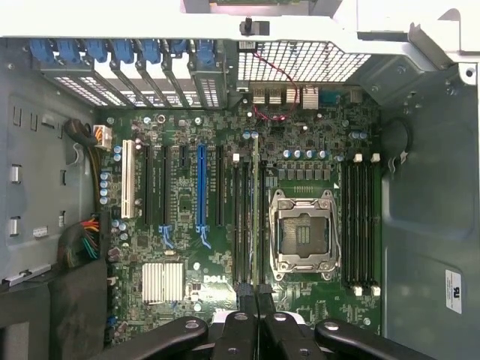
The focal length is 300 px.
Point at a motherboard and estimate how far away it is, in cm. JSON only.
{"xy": [222, 199], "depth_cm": 33.5}
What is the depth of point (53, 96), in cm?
25.7
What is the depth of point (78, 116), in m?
0.300
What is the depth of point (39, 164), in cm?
24.2
